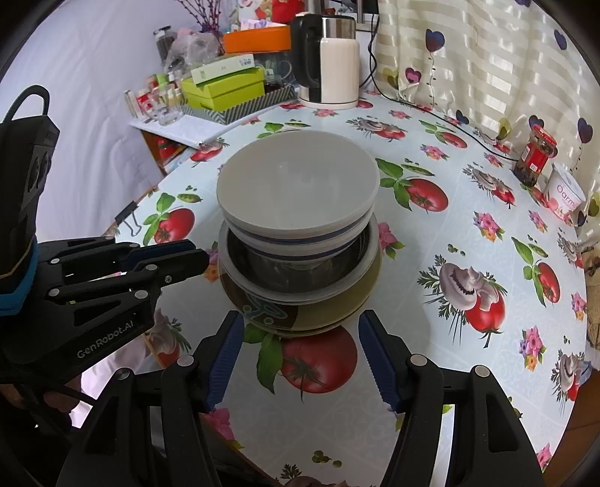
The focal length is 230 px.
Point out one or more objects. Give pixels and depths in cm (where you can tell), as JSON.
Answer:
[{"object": "red-lidded jar", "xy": [534, 161]}, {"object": "kettle", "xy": [330, 60], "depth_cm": 34.9}, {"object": "white tub", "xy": [566, 195]}, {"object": "steel-lined bowl", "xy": [263, 268], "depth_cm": 18.2}]

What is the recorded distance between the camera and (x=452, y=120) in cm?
43.2

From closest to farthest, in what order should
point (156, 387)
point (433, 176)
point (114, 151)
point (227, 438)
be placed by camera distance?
point (156, 387) < point (227, 438) < point (433, 176) < point (114, 151)

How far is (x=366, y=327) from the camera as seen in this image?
100 millimetres

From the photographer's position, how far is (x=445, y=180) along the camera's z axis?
29.4 cm

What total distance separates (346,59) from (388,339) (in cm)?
52.6

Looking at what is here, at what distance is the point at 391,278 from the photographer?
0.710ft

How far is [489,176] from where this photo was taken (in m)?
0.305

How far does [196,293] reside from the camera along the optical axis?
0.737 feet

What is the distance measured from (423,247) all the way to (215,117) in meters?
0.508

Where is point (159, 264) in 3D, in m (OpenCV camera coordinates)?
(-0.085, 0.006, 0.121)

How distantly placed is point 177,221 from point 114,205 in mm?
964

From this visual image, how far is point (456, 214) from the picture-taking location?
25.6cm

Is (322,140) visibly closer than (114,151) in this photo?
Yes

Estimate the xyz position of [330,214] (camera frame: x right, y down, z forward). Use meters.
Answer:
(0.017, -0.022, 0.123)

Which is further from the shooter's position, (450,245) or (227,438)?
(450,245)

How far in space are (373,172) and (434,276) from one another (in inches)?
5.55

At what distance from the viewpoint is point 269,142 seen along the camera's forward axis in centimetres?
17.2
